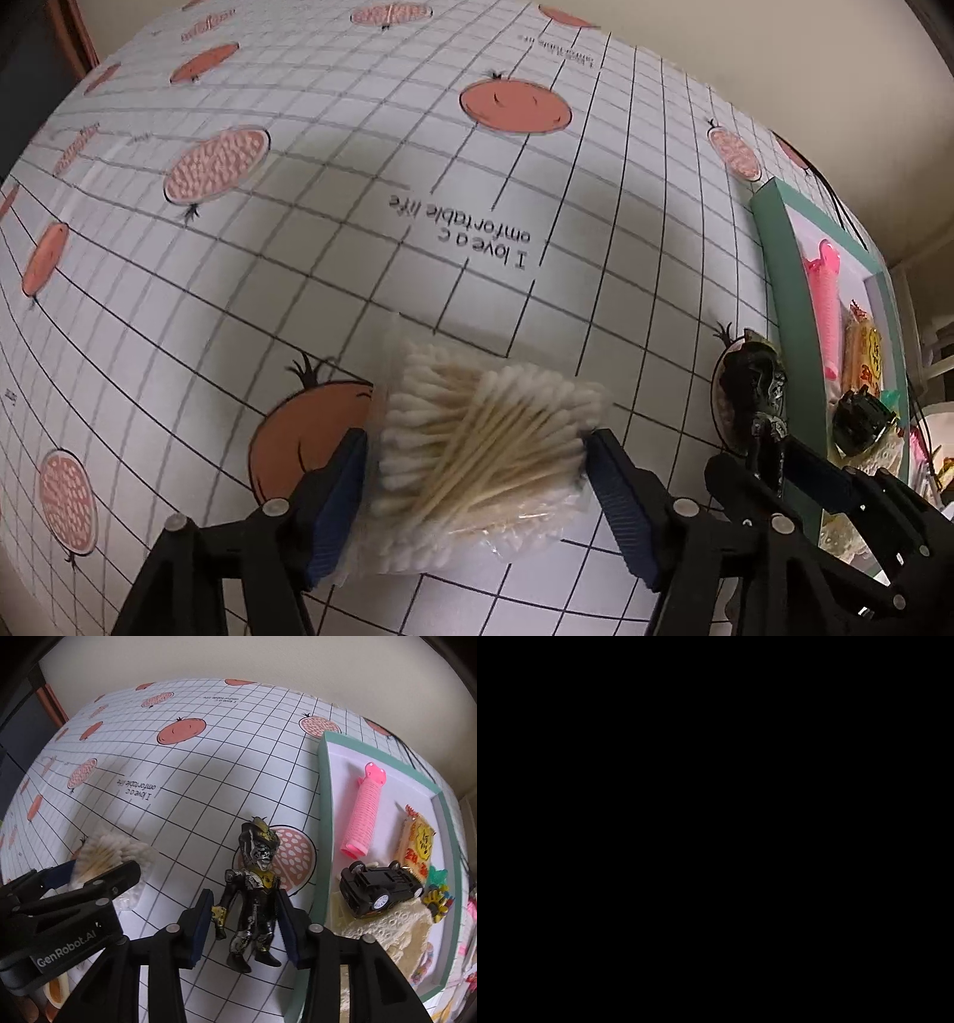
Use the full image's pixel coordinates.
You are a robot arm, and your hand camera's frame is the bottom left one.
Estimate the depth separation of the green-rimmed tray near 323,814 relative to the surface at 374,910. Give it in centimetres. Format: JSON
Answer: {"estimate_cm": 6.8}
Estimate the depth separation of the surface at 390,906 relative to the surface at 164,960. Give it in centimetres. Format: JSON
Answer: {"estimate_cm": 2.2}
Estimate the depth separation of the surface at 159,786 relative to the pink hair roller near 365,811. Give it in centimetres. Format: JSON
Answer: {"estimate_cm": 4.5}
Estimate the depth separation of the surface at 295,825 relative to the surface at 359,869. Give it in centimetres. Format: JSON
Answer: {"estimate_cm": 6.0}
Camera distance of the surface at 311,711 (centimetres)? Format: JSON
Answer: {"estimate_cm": 22.3}
